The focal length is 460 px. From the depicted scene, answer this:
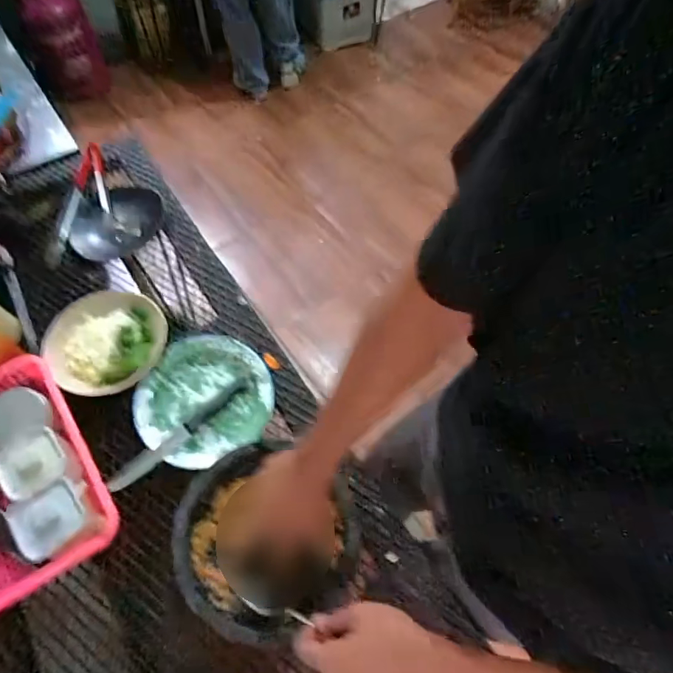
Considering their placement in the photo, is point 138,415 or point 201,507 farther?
point 138,415

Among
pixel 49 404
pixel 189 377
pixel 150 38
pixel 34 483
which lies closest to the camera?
pixel 34 483

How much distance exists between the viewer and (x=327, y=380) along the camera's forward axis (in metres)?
1.549

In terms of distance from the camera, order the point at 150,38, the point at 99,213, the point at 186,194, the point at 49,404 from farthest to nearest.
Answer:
the point at 150,38 > the point at 186,194 > the point at 99,213 > the point at 49,404

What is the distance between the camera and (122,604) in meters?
0.627

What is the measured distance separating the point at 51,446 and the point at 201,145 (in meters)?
1.827

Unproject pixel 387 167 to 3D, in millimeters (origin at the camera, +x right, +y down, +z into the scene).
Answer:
(219, -773, 2095)

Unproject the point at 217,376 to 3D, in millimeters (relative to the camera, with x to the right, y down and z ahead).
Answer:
(-204, 65, 764)

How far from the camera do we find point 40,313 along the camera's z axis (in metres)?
0.834

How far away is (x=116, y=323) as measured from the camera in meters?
0.770

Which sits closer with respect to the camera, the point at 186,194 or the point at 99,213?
the point at 99,213

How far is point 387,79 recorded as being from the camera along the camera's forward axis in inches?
98.71

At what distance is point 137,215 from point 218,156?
1.309m

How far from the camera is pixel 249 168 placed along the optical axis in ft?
6.825

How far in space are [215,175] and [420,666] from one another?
79.01 inches

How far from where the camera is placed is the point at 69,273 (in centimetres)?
89.6

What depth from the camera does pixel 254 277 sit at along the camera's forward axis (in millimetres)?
1841

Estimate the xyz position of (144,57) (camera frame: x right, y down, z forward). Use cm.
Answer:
(-103.9, -150.0, 236.8)

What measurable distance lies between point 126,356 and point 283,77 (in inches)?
84.73

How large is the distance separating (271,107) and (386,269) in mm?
1114

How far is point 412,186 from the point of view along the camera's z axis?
83.49 inches

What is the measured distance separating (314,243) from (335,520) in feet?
4.923

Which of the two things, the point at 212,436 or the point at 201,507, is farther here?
the point at 212,436
